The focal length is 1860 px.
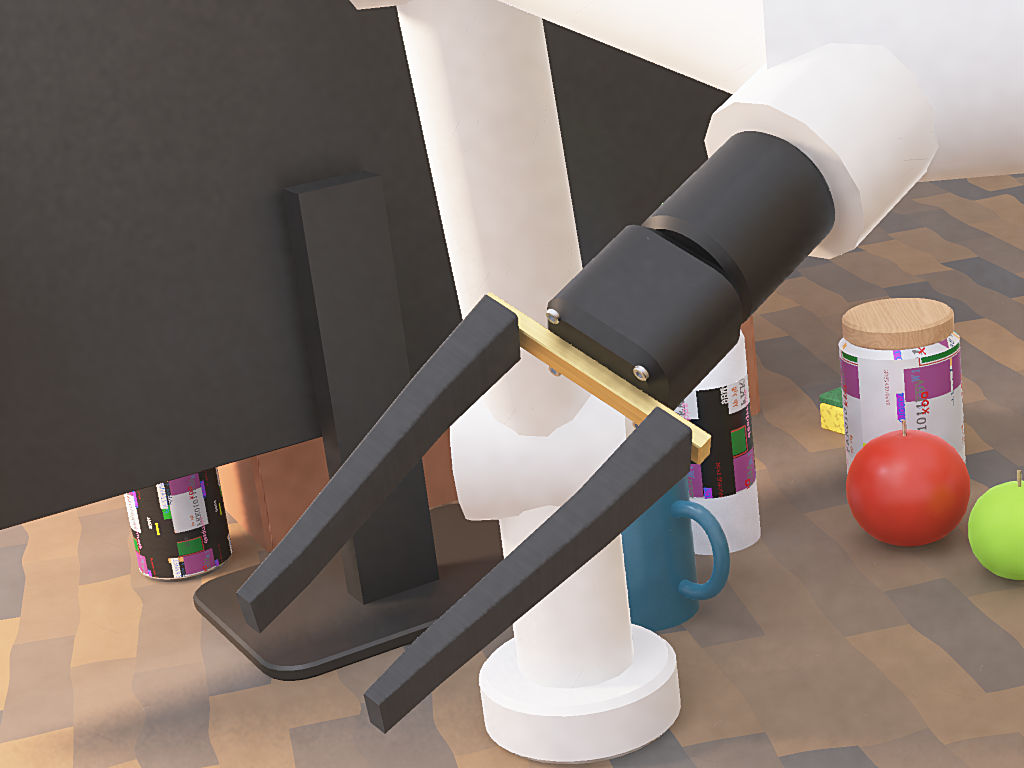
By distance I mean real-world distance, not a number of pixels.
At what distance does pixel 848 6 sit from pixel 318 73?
1.861ft

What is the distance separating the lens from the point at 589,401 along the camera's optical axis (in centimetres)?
94.5

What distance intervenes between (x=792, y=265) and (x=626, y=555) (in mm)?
537

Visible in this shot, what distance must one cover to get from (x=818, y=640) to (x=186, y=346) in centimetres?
41.5

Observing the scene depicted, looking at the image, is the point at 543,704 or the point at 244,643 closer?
the point at 543,704

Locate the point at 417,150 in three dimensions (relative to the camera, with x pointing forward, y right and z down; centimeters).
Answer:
(116.8, -5.9, -14.7)

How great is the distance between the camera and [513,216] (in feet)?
2.85

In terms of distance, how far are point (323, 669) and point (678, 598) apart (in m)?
0.22

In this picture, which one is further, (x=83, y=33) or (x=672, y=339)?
(x=83, y=33)

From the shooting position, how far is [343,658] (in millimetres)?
1129

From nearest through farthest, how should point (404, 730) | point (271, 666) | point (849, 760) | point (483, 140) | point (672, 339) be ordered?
point (672, 339) < point (483, 140) < point (849, 760) < point (404, 730) < point (271, 666)

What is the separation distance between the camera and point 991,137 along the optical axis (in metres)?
0.61

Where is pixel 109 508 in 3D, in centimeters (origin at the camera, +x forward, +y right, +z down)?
(144.2, -31.2, 9.6)

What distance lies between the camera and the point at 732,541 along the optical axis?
4.010 feet

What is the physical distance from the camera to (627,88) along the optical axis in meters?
1.23

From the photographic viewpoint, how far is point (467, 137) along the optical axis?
2.766 feet

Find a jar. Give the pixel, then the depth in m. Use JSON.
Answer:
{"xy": [900, 372], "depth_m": 1.236}

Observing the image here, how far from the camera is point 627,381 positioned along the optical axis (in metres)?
0.57
